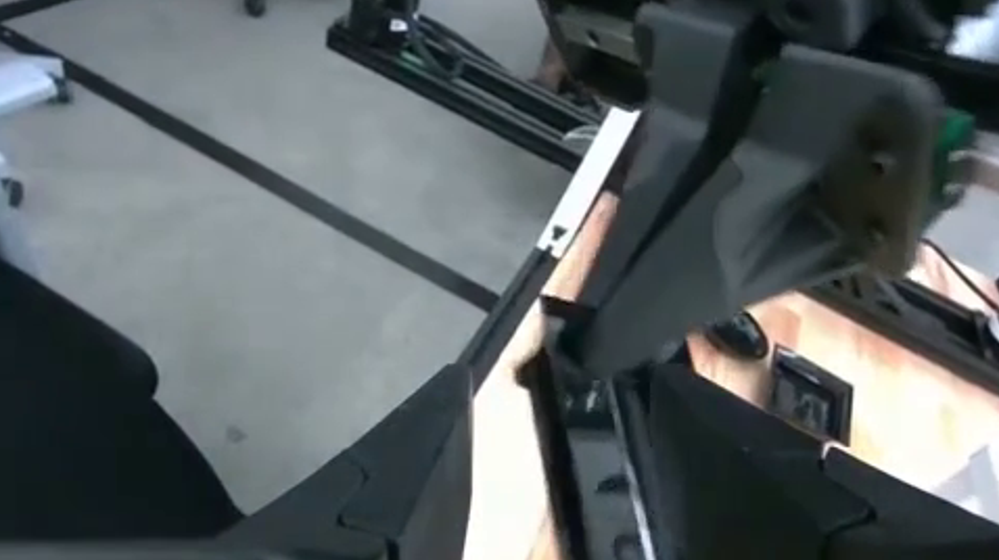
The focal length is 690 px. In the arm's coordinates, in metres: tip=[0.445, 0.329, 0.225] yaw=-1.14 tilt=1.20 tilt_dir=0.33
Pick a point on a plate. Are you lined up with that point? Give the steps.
Plate: at (600, 498)
Going straight down, the gripper lands at: (540, 481)
Error right in the picture ~ 0.010 m
Error up in the picture ~ -0.004 m
Picture right, in the arm's axes = (cos(yaw), sin(yaw)) = (cos(-1.14), sin(-1.14)) = (0.418, -0.909)
Picture up, in the arm's axes = (-sin(yaw), cos(yaw)) = (0.909, 0.418)
Move = error right * picture right + error up * picture up = 0.010 * (0.418, -0.909) + (-0.004) * (0.909, 0.418) = (0.001, -0.011) m
Goal = tip + move = (0.445, 0.329) + (0.001, -0.011) = (0.446, 0.318) m
Distance to move = sqrt(0.001**2 + (-0.011)**2) = 0.011 m
Lined up (within 0.02 m)? 0.011 < 0.02, so yes
